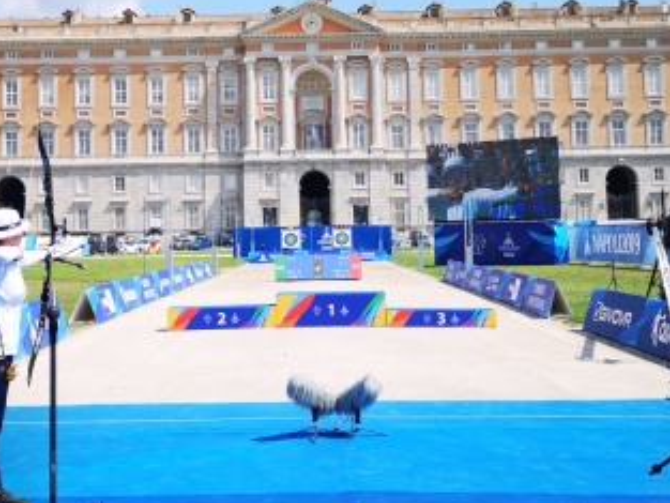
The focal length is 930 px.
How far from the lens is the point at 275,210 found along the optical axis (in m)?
70.0

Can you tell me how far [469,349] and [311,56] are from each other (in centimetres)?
5616

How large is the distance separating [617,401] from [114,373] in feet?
23.4

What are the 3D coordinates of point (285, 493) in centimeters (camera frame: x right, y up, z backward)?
(-40, -190, -758)

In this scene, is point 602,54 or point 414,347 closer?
point 414,347

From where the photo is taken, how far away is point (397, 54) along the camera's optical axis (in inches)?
2784

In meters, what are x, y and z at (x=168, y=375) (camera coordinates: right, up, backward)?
(-2.47, -1.81, -13.87)

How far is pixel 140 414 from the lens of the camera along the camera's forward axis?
36.1 feet

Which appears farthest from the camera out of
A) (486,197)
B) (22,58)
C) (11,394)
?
(22,58)

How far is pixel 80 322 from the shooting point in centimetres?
2157

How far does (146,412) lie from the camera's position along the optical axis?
11132 millimetres

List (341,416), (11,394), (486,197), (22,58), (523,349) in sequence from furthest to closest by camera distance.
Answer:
(22,58) → (486,197) → (523,349) → (11,394) → (341,416)

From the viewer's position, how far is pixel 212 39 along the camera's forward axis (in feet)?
231

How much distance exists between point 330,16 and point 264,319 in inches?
2091

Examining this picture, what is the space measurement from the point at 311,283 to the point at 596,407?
23364mm

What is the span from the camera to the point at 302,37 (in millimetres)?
69614

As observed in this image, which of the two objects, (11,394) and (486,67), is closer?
(11,394)

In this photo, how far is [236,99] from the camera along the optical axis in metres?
71.2

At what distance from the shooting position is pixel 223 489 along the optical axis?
7751mm

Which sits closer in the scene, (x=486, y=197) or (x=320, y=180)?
(x=486, y=197)

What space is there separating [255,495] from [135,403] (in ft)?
14.9

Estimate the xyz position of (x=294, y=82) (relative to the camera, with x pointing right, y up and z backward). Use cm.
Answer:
(-312, 1295, -7036)

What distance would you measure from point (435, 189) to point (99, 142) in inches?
1444
